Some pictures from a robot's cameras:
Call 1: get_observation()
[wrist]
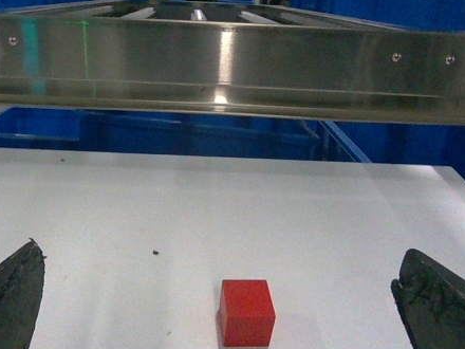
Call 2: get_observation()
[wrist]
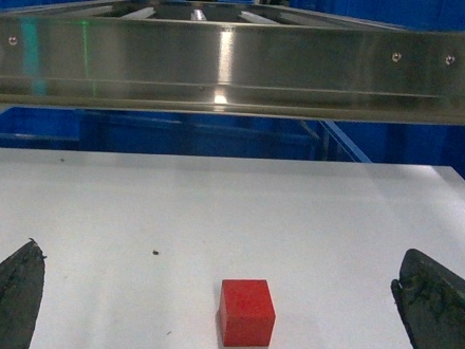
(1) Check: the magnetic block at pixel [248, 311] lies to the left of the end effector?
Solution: no
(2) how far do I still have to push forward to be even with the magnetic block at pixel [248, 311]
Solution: 13.3 cm
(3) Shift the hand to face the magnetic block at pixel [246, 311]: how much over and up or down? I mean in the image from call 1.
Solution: 3.4 cm right, then 17.3 cm down
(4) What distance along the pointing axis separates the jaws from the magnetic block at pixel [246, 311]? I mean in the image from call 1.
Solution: 13.3 cm
